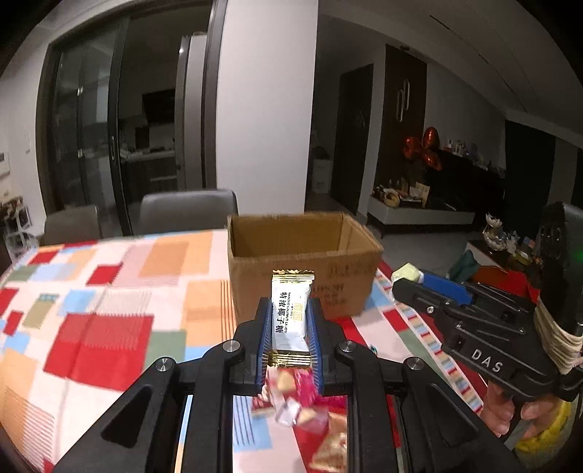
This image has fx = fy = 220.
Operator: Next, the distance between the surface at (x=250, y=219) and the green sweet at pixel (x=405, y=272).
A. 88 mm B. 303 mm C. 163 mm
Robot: B
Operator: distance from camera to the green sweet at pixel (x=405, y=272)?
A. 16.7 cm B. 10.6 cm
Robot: A
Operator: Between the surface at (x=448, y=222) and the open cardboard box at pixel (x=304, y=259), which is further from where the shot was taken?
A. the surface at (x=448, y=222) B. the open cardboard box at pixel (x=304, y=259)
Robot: A
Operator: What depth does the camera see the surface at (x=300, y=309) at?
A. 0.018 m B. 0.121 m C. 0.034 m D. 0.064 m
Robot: B
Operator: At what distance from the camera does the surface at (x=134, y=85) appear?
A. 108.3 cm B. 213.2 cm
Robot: B
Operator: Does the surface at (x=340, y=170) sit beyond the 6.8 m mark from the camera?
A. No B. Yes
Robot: A
